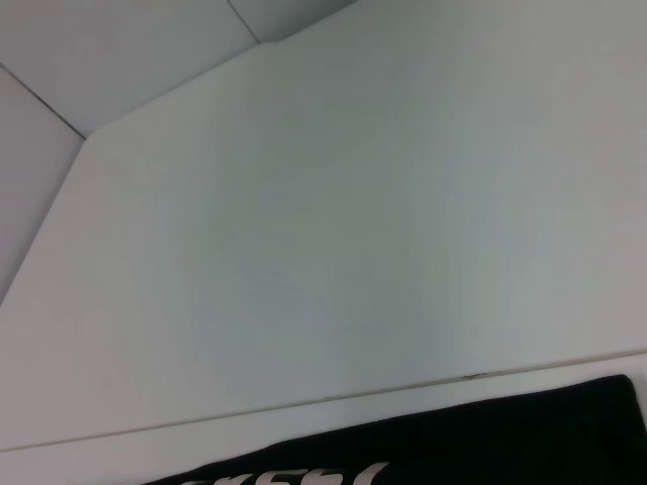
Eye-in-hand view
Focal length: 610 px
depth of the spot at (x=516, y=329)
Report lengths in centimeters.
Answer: Approximately 40.0 centimeters.
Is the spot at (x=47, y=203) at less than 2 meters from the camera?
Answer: Yes.
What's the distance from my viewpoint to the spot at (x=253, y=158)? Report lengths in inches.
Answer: I'd estimate 28.4 inches.
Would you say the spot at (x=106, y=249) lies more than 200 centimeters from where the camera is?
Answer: No.
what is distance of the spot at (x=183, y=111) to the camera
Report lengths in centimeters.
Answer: The depth is 91.9 centimeters.
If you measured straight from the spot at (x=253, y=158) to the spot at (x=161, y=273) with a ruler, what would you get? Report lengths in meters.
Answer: It comes to 0.170 meters.
